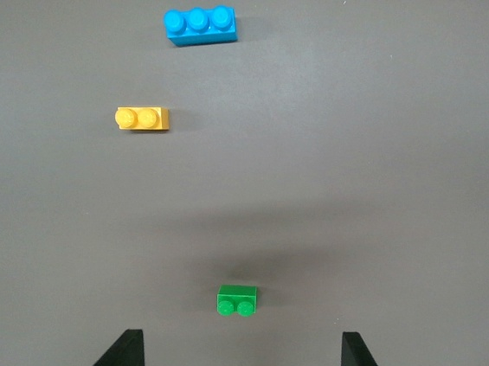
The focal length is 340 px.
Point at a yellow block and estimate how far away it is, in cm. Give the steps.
Location: (129, 117)
Edges: (115, 118), (168, 118)
Apparent size = 168 − 115 = 53 px
True size ≈ 7.2 cm
Depth = focal length × true size ÷ apparent size = 340 × 7.2 ÷ 53 = 46.2 cm
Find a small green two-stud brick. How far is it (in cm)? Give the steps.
Location: (239, 298)
Edges: (217, 299), (255, 301)
Apparent size = √((255 − 217)² + (301 − 299)²) = 38 px
True size ≈ 6.1 cm
Depth = focal length × true size ÷ apparent size = 340 × 6.1 ÷ 38 = 54.6 cm
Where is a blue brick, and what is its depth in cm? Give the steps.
Location: (198, 26)
Edges: (166, 28), (235, 23)
Apparent size = √((235 − 166)² + (28 − 23)²) = 69 px
True size ≈ 9.2 cm
Depth = focal length × true size ÷ apparent size = 340 × 9.2 ÷ 69 = 45.3 cm
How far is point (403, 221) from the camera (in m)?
0.550
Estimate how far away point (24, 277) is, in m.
0.574
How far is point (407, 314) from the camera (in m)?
0.589
